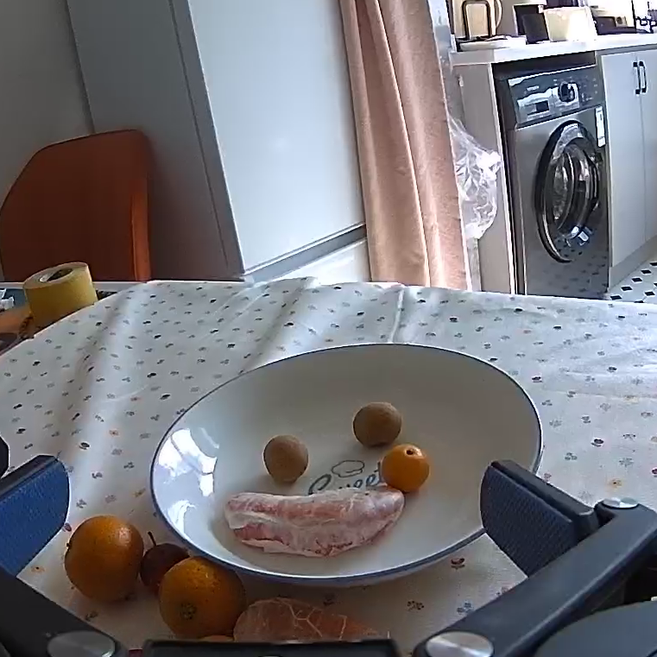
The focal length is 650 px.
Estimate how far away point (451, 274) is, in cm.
145.0
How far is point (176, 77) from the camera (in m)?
1.148
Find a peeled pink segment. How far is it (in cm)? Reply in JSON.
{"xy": [327, 522], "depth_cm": 29.1}
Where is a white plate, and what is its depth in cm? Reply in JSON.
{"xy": [466, 413], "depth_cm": 35.4}
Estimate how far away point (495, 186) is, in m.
1.565
